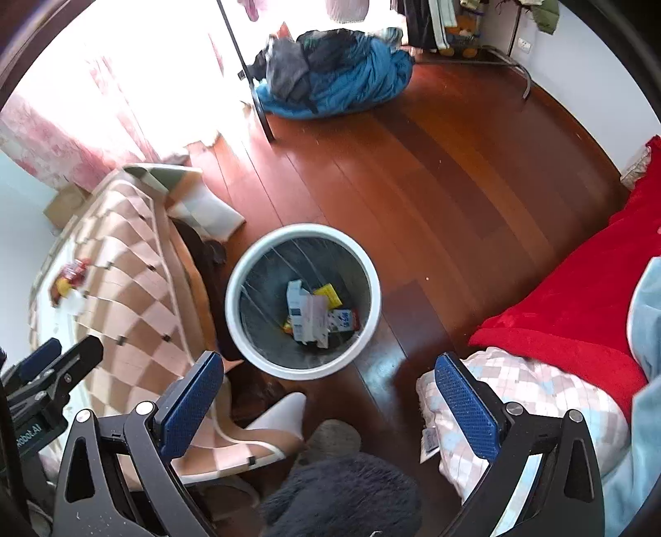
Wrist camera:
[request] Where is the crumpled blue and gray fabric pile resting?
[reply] On the wooden floor
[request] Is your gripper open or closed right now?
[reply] My gripper is open, with its two blue-padded fingers spread wide apart.
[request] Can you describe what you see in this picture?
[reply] A round white-rimmed trash bin with some packaging inside stands on a reddish wooden floor, between a surface with a brown checkered cover and a bed with red and light blue bedding, with a pile of blue and gray fabric near a bright window.
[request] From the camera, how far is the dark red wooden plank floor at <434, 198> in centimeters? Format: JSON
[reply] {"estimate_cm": 69.5}
